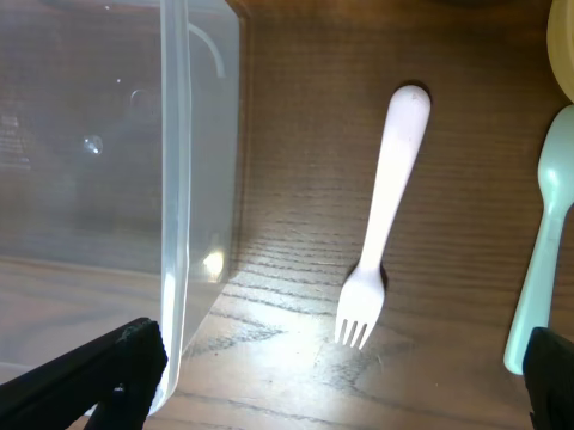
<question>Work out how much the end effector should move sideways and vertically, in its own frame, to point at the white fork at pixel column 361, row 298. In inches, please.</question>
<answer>The alignment correction needed for the white fork at pixel column 361, row 298 in the gripper frame is 0.5 inches to the right and 2.7 inches down.</answer>
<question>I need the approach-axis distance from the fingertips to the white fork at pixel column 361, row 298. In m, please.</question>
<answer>The axial distance from the jaws to the white fork at pixel column 361, row 298 is 0.114 metres.</answer>
